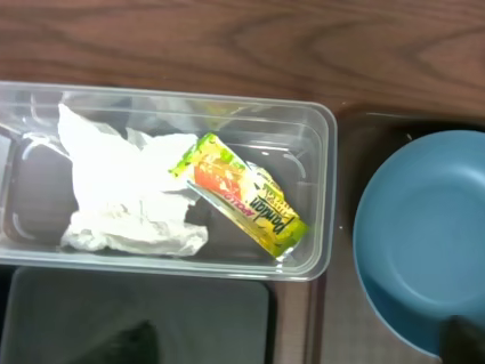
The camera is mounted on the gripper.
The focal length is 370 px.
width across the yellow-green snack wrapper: 5.5 centimetres.
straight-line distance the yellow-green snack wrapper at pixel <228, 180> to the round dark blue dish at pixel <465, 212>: 23.6 centimetres.
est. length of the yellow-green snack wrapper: 13.1 centimetres.
